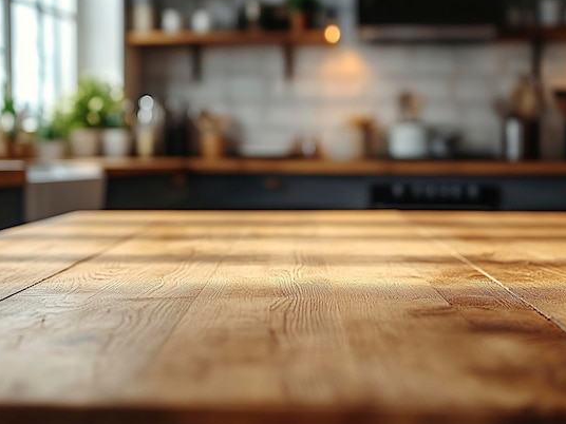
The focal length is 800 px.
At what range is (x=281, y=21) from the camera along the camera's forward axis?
4.42m

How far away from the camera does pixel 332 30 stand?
4.33 meters

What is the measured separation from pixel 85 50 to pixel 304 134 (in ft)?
4.37

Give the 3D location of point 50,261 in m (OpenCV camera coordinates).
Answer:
(-0.32, 0.07, 1.09)

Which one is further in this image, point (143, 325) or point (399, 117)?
point (399, 117)

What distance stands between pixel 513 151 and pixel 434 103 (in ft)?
1.92

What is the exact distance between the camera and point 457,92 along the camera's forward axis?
4627 mm

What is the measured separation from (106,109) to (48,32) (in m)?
0.50

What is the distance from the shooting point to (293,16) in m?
4.37

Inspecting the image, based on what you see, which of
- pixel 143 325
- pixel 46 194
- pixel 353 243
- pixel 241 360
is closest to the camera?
pixel 241 360

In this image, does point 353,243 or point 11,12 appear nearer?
point 353,243

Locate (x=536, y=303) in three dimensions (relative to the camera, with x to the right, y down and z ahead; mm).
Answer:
(250, 90, 793)

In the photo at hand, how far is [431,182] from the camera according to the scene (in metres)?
3.97

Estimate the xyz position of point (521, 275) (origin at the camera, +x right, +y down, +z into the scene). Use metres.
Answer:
(0.29, 0.08, 0.97)

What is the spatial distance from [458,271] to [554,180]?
3.17 meters

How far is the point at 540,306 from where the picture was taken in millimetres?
775

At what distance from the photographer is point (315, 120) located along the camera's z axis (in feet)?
15.4

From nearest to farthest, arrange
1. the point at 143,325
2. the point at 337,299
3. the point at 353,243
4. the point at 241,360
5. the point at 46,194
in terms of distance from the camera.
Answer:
the point at 241,360 → the point at 143,325 → the point at 337,299 → the point at 353,243 → the point at 46,194

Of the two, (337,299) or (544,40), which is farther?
(544,40)

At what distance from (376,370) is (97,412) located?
19 cm

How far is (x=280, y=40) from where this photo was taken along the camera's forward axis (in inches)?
174

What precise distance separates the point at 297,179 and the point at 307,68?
92cm

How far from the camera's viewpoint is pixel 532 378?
20.6 inches
